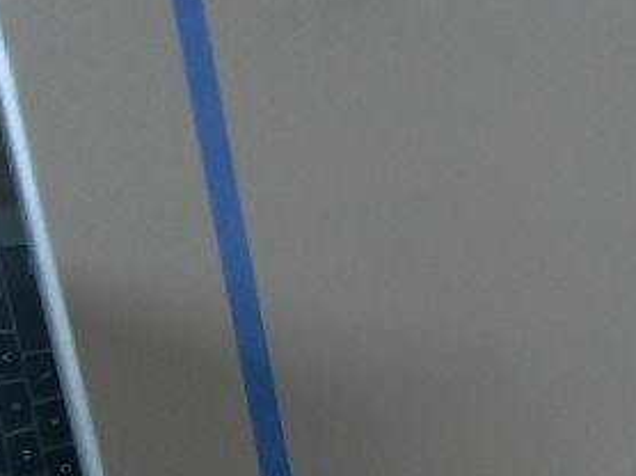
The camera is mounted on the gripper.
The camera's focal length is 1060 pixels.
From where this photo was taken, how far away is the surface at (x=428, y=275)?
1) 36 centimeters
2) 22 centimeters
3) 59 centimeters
1
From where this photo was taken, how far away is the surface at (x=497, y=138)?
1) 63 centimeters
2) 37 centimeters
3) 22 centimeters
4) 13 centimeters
2
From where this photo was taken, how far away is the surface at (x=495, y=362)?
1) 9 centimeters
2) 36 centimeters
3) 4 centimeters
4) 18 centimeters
2
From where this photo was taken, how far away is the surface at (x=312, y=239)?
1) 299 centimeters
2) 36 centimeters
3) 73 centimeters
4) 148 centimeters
2
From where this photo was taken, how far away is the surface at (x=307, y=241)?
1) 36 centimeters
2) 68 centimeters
1
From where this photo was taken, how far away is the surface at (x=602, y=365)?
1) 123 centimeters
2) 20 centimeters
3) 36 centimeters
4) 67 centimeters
3
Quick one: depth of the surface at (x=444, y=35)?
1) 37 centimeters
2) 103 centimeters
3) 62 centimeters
1
